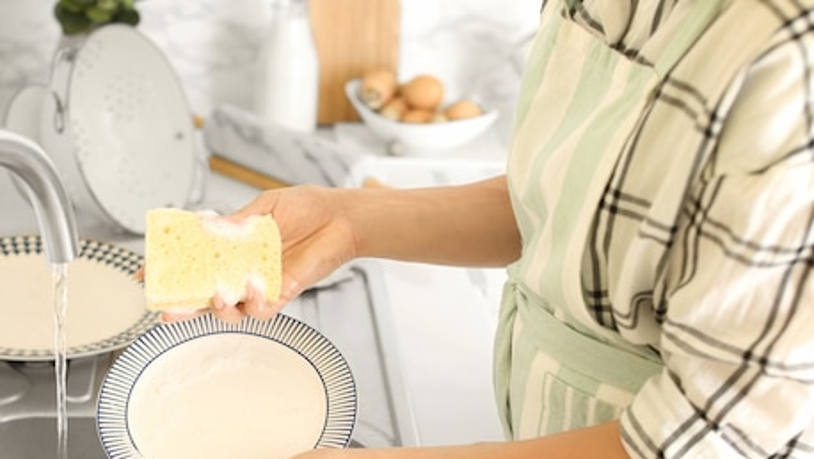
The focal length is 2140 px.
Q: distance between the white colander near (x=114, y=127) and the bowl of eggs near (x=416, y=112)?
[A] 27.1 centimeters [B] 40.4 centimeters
[B] 40.4 centimeters
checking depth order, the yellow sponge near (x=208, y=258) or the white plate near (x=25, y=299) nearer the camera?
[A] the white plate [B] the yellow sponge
[B] the yellow sponge
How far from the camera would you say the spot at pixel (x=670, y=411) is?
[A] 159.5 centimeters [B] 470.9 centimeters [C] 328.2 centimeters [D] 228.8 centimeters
[A] 159.5 centimeters
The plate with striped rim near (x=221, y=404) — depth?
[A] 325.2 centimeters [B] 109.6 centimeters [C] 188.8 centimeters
[C] 188.8 centimeters
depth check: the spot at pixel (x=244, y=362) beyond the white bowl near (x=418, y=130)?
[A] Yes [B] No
[B] No
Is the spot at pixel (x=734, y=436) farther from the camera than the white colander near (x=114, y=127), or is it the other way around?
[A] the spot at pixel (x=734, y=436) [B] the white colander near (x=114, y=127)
[B] the white colander near (x=114, y=127)
